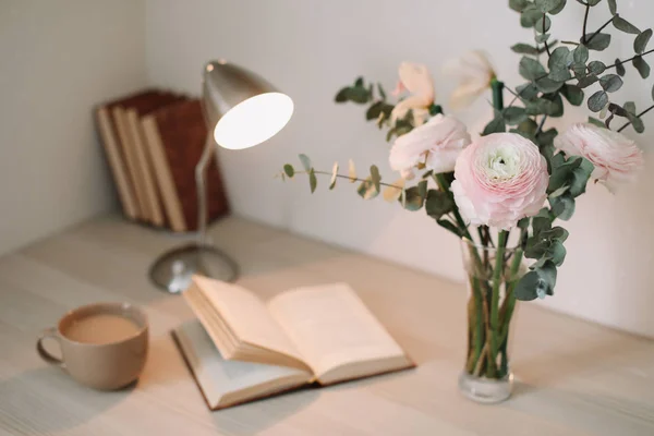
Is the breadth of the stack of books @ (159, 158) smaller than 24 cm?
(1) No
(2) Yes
(2)

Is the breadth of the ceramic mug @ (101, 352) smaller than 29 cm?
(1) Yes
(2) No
(1)

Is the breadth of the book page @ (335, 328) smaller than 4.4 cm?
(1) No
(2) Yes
(1)

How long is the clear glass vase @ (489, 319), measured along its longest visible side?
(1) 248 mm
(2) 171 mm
(2)

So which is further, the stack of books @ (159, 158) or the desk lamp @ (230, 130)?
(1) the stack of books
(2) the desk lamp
(1)

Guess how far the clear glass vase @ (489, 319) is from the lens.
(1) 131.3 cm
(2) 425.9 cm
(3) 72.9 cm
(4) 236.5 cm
(1)

